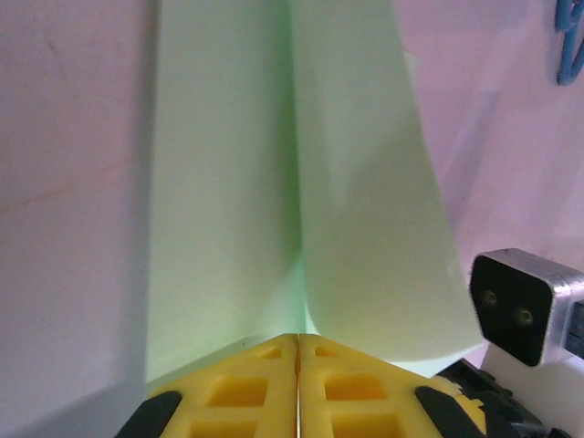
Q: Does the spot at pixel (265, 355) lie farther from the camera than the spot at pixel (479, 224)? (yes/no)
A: no
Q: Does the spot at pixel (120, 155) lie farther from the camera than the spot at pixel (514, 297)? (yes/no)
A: no
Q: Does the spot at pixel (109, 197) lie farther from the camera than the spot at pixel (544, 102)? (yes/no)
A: no
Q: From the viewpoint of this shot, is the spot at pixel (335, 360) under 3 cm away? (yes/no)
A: no
